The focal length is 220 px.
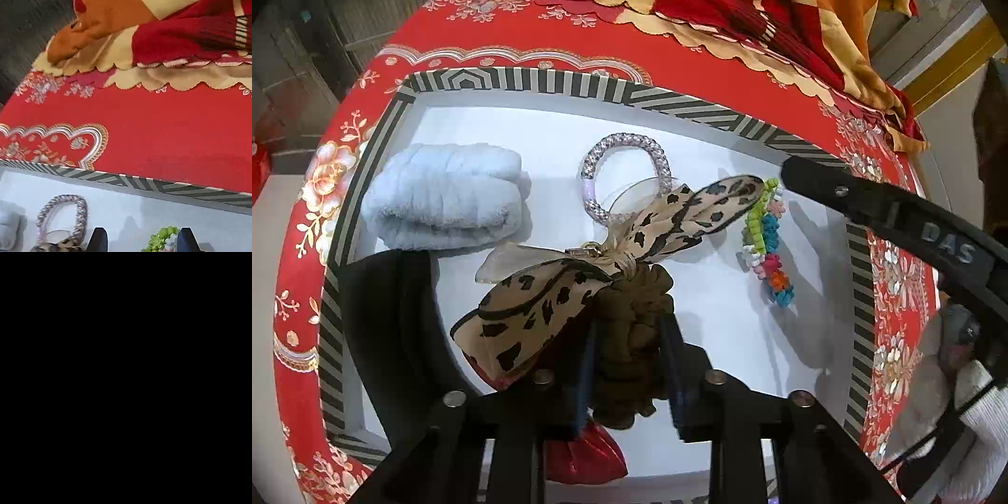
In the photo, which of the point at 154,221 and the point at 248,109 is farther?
the point at 248,109

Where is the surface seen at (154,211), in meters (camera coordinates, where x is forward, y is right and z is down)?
(0.157, 0.022, 0.065)

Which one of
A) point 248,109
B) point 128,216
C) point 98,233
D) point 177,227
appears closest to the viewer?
point 98,233

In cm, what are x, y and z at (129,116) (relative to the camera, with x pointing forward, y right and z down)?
(23.9, 0.4, -1.1)

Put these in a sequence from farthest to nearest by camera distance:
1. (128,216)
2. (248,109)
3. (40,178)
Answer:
1. (40,178)
2. (248,109)
3. (128,216)

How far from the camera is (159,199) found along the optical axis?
16.0cm

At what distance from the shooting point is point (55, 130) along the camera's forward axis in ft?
0.925

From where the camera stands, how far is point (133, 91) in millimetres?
261

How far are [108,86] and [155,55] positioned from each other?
73 mm

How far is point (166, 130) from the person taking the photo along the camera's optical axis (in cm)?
20.8

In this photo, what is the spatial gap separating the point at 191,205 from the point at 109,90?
0.183 metres

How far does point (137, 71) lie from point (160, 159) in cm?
13.4

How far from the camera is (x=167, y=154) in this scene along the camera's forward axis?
0.627 feet

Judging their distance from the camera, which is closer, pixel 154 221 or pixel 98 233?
pixel 98 233

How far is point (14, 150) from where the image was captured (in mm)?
301

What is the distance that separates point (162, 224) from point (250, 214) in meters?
0.065

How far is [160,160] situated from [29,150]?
187 mm

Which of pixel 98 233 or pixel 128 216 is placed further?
pixel 128 216

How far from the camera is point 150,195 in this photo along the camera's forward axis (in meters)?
0.159

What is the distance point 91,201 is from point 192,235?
0.349 feet

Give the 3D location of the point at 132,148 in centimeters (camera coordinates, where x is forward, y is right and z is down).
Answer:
(21.1, 0.6, 2.1)

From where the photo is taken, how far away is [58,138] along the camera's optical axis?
269 millimetres

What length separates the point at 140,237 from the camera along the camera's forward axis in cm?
14.9
